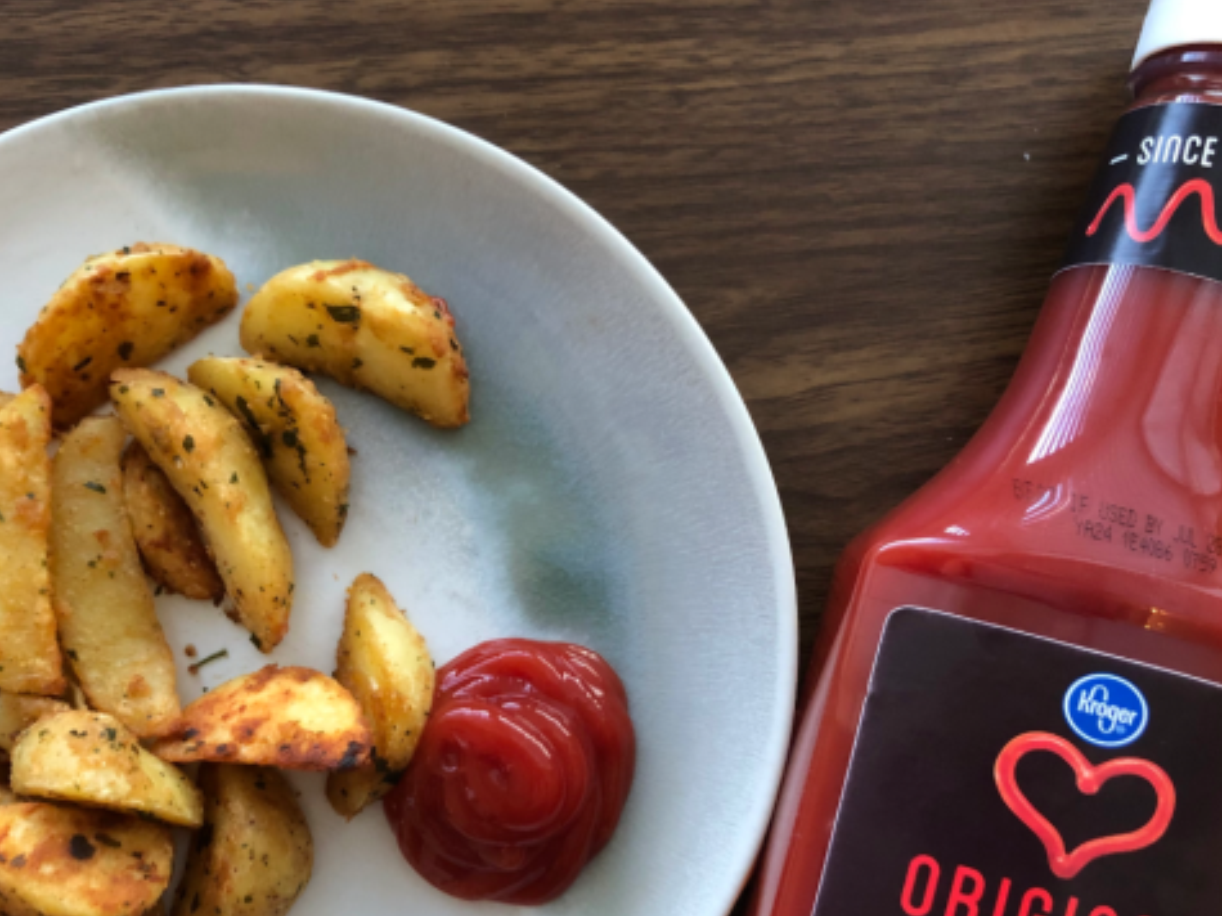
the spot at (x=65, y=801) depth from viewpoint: 22 centimetres.
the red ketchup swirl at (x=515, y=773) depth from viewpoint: 23 centimetres.
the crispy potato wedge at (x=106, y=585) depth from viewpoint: 23 centimetres.
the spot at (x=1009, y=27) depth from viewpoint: 26 centimetres.
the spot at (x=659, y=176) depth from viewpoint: 26 centimetres.
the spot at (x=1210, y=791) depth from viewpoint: 22 centimetres.
